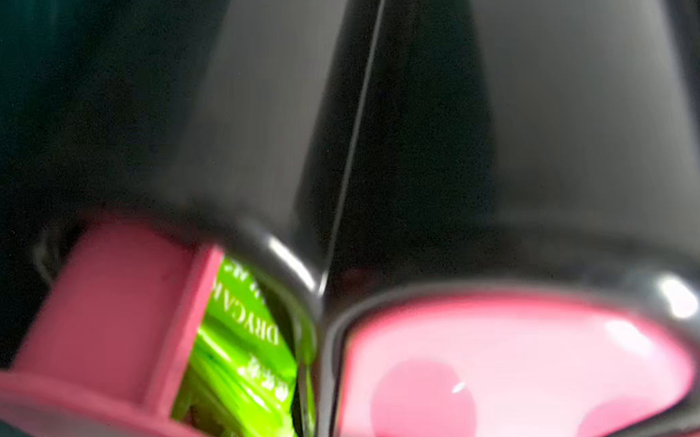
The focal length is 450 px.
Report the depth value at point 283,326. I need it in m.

0.075m.

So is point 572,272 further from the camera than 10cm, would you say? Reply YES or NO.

NO.

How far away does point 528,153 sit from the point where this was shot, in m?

0.060m.

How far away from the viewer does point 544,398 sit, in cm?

7.7cm.

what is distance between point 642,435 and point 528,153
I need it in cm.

5.3cm.

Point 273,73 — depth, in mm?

65mm.

